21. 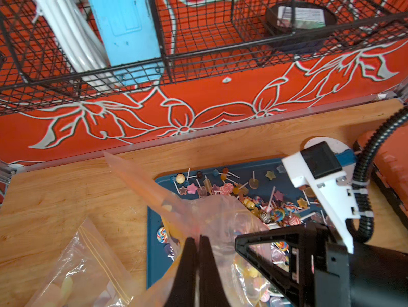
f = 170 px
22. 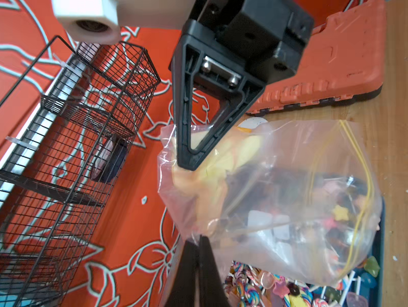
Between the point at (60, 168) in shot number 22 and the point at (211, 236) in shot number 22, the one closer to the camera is the point at (211, 236) in shot number 22.
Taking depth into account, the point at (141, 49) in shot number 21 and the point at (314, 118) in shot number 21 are 507 millimetres apart.
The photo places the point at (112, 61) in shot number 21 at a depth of 159 millimetres.
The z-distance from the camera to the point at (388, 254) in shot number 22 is 240 millimetres.
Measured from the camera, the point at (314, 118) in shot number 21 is 503 millimetres away.
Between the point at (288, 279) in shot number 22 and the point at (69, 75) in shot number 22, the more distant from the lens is the point at (69, 75) in shot number 22.
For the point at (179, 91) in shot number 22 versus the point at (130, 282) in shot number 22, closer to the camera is the point at (179, 91) in shot number 22.
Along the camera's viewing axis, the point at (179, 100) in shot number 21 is 411 millimetres out.
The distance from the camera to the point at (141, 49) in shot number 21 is 159 millimetres.
